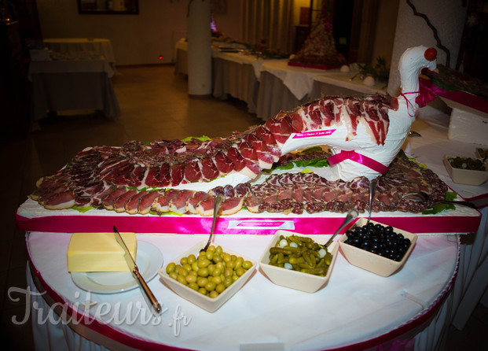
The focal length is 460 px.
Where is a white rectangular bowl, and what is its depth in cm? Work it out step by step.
Pixel: (196, 294)
Opposite edges: (163, 281), (245, 282)
Size in pixels = sqrt((245 - 163)^2 + (282 - 281)^2) = 82 px
Actual size ≈ 16.9 cm
Distance from the camera = focal length * actual size / size in pixels = 460 * 16.9 / 82 = 94.8 cm
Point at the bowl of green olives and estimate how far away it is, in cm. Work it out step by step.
Pixel: (207, 275)
Opposite edges: (161, 278), (255, 269)
Size in pixels = sqrt((255 - 161)^2 + (278 - 269)^2) = 94 px
Actual size ≈ 19.6 cm
Distance from the camera = focal length * actual size / size in pixels = 460 * 19.6 / 94 = 95.9 cm
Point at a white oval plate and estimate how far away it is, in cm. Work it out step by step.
Pixel: (122, 278)
Opposite edges: (80, 288), (162, 257)
Size in pixels = sqrt((162 - 80)^2 + (288 - 257)^2) = 88 px
Actual size ≈ 19.1 cm
Distance from the camera = focal length * actual size / size in pixels = 460 * 19.1 / 88 = 99.8 cm
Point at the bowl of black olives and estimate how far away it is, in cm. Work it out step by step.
Pixel: (376, 247)
Opposite edges: (339, 242), (411, 251)
Size in pixels = sqrt((411 - 339)^2 + (251 - 242)^2) = 73 px
Actual size ≈ 16.7 cm
Distance from the camera = focal length * actual size / size in pixels = 460 * 16.7 / 73 = 105.2 cm
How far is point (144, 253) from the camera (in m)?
1.09
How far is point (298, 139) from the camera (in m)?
1.29
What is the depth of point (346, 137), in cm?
127.6
